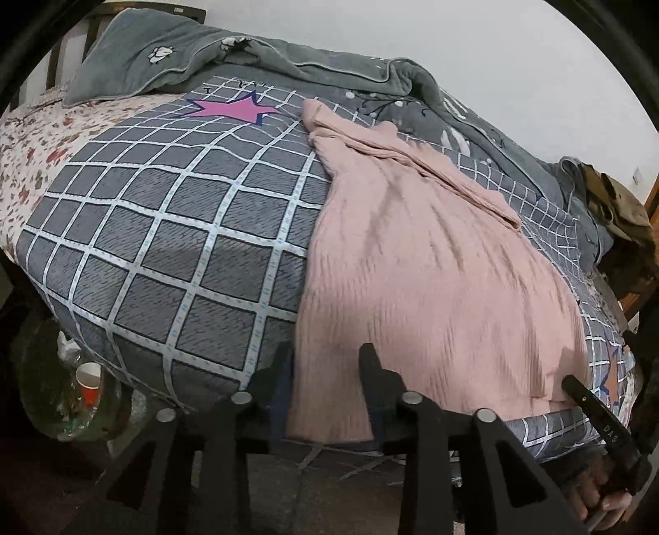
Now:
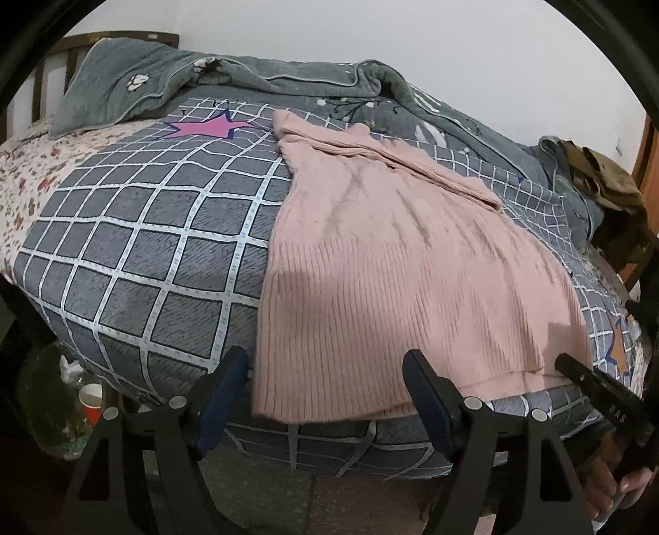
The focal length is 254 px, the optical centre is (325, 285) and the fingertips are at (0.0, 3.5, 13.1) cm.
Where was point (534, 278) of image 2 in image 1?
[547, 306]
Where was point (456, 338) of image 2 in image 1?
[475, 363]
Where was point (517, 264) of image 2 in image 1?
[534, 292]
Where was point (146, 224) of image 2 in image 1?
[169, 214]
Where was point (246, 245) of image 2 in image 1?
[283, 252]
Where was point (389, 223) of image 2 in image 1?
[426, 242]
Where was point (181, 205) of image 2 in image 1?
[210, 197]
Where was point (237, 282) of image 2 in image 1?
[273, 294]
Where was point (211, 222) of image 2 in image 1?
[244, 220]
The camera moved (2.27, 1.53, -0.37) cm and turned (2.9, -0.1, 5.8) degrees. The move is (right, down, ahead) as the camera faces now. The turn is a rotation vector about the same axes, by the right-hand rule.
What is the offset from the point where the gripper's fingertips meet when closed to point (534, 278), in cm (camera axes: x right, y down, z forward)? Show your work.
Match in image 1: (547, 306)
Lens distortion: too large to triangulate
Estimated depth ≈ 18.5 cm
Right of the camera ≈ 20.4 cm
Down from the camera ≈ -0.7 cm
Offset = (right, down, depth) - fingertips = (20.4, -0.7, 18.5) - (0.0, 3.5, 13.1) = (20.4, -4.2, 5.4) cm
Between the fingers? no
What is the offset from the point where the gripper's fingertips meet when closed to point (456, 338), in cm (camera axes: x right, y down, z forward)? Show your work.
Match in image 1: (475, 363)
Lens distortion: too large to triangulate
Estimated depth ≈ 14.1 cm
Right of the camera ≈ 8.1 cm
Down from the camera ≈ 3.2 cm
Offset = (right, down, depth) - fingertips = (8.1, 3.2, 14.1) - (0.0, 3.5, 13.1) = (8.1, -0.3, 1.0) cm
Between the fingers? no
